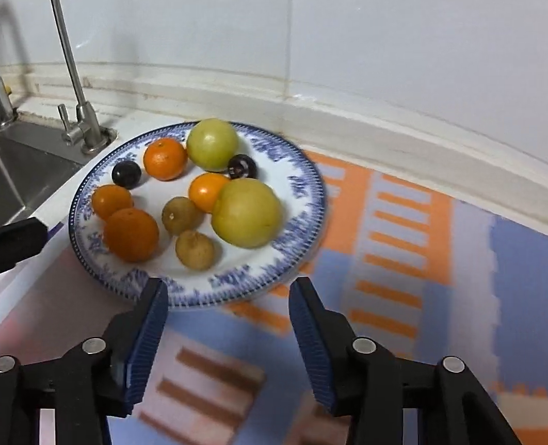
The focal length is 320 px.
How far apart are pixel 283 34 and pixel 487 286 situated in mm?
296

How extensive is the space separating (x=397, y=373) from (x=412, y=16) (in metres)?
0.276

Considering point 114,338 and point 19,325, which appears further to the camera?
point 19,325

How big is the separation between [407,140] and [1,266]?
0.329 m

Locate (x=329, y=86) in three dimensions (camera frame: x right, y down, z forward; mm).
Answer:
(59, -135, 298)

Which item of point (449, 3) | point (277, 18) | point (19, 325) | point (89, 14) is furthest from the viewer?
point (89, 14)

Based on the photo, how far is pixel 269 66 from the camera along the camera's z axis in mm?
303

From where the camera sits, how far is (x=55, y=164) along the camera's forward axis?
32.5cm

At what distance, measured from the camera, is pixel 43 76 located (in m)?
0.404

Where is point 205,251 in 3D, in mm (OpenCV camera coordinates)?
(-45, 20, 206)

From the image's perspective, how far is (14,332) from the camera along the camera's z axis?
163mm

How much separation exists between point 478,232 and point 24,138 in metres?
0.599

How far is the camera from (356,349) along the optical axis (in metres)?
0.079

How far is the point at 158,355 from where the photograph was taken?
0.572 ft

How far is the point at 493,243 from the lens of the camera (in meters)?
0.250

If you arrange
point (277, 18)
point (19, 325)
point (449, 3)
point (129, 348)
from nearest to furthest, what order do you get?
point (129, 348) < point (19, 325) < point (449, 3) < point (277, 18)

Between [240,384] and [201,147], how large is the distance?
192 millimetres

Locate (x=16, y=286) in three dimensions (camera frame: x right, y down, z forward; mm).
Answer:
(-203, 57, 189)

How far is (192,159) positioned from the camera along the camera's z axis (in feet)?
0.905

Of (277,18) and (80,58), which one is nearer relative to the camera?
(277,18)

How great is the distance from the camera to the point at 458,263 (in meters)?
0.236

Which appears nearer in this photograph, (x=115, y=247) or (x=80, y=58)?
(x=115, y=247)

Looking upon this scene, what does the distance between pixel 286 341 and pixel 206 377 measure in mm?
53
